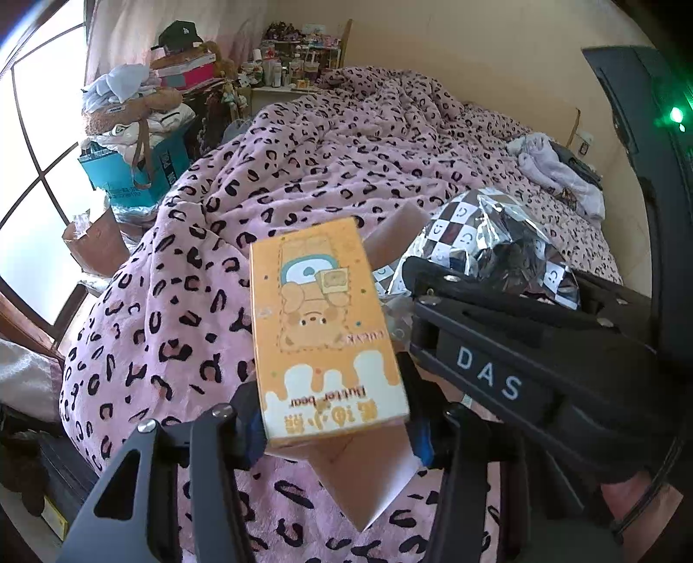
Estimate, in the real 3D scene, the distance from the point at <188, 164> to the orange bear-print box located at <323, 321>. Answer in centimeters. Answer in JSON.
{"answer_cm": 118.6}

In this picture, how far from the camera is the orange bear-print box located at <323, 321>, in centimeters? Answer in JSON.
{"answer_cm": 8.5}

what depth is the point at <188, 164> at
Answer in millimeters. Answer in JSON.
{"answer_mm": 920}

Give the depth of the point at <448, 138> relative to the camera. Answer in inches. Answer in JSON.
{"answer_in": 31.7}

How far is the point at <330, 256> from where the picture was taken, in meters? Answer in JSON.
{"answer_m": 0.097}

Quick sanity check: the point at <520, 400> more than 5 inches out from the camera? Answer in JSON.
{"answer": false}

